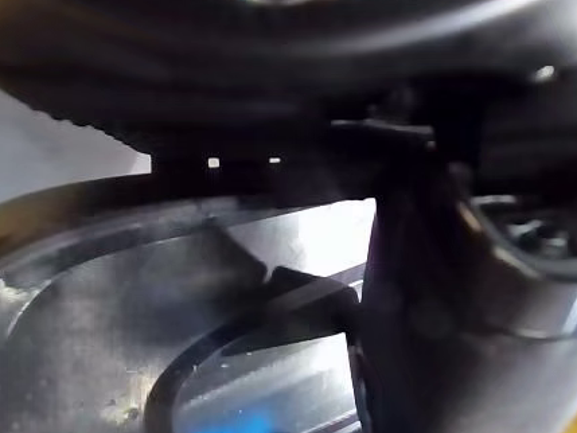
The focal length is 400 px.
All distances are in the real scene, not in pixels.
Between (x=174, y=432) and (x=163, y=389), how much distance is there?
15 mm

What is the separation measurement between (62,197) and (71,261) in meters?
0.015

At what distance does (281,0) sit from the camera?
0.039m

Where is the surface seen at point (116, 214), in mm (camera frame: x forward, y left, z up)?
(71, 31, 0)

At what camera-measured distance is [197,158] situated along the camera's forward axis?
0.218 ft

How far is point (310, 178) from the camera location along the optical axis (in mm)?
73

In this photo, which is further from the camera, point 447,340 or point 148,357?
point 148,357

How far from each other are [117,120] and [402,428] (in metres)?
0.060

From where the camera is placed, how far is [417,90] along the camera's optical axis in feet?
0.155

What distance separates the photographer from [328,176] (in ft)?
0.233

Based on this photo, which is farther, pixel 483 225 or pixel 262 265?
pixel 262 265

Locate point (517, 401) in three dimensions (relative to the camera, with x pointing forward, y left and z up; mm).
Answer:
(49, -28, -23)

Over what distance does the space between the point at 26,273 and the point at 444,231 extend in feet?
0.252

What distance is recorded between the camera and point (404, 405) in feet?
0.193

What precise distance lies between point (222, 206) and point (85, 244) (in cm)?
2.8

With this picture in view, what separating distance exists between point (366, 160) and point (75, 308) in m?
0.071

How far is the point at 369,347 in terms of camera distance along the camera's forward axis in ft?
0.208

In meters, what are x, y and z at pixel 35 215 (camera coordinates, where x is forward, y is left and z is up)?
(0.072, 0.047, 0.000)

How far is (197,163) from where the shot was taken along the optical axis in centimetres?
7.4

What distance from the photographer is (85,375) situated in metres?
0.089

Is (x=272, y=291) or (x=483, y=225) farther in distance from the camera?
(x=272, y=291)
